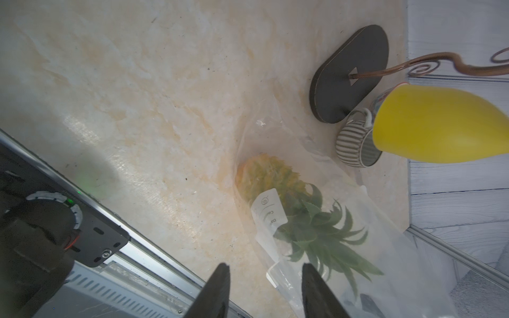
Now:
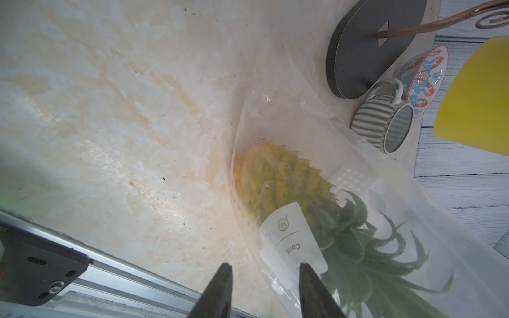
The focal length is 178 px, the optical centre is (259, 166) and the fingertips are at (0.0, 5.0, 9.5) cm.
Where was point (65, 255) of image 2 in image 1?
[116, 230]
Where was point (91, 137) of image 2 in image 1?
[143, 147]
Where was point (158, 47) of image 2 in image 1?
[190, 91]
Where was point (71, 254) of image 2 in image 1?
[119, 229]
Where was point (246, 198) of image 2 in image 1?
[243, 191]
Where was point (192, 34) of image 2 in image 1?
[211, 83]
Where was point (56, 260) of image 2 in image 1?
[110, 233]
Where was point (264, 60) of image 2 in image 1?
[260, 97]
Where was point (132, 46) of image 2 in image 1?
[175, 91]
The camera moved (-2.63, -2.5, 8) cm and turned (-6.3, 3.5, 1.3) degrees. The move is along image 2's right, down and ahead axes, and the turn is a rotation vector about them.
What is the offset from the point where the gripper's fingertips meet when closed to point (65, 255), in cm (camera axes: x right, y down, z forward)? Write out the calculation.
Same point in image 1: (116, 230)
Lens distortion: small
With the camera's turn undone = (116, 230) rotated by (6.3, -3.5, -1.3) degrees = (104, 215)
Shift in y = 215 - 255 = -40 px
Pixels from centre = 215 - 166 = 49 px
Depth = (focal length * move down - pixels from centre * move ahead) / shift = (178 * (-2.5) - 49 * 8) / (-40) = (-445 - 392) / (-40) = -837 / (-40) = 20.9 cm
Right of the camera: about -22.9 cm
Down from the camera: about 9.8 cm
Offset = (right, down, depth) - fingertips = (-22.9, 9.8, 20.9) - (0.0, 5.0, 9.5) = (-22.9, 4.8, 11.4) cm
Is that point where the fingertips would close? no
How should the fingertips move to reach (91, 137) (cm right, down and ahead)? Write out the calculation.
Same point in image 1: (143, 147)
Lens distortion: small
With the camera's turn undone = (143, 147) rotated by (6.3, -3.5, -1.3) degrees = (124, 129)
Shift in x = 124 - 91 = 33 px
Pixels from centre = 124 - 259 = -135 px
Depth = (focal length * move right - pixels from centre * move ahead) / shift = (178 * (-2.63) - (-135) * 8) / 33 = (-468.14 - (-1080)) / 33 = 611.86 / 33 = 18.5 cm
Right of the camera: about -17.5 cm
Down from the camera: about -2.8 cm
Offset = (right, down, depth) - fingertips = (-17.5, -2.8, 18.5) - (0.0, 5.0, 9.5) = (-17.5, -7.8, 9.0) cm
Is that point where the fingertips would close? no
